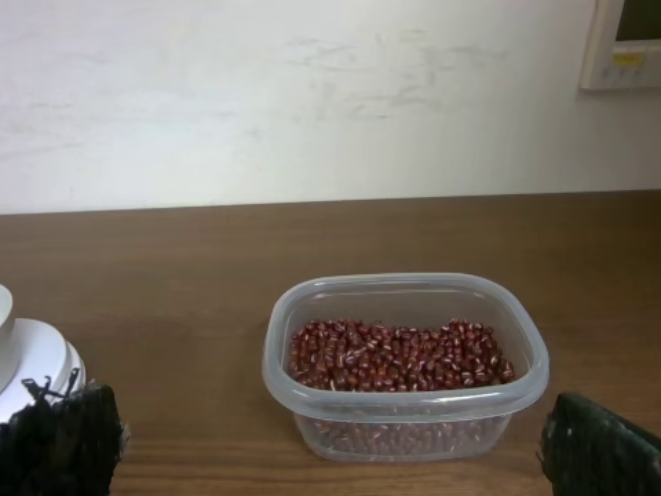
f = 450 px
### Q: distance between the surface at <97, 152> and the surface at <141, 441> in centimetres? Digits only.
44.1

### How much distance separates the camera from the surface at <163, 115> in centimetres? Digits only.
57.7

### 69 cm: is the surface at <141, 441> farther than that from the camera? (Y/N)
N

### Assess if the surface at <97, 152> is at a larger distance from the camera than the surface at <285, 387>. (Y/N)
Y

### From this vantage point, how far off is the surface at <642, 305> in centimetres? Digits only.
39.4

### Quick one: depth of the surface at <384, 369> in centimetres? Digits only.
26.9

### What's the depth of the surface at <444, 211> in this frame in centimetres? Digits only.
58.6

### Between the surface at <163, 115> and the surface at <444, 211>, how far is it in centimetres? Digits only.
38.5

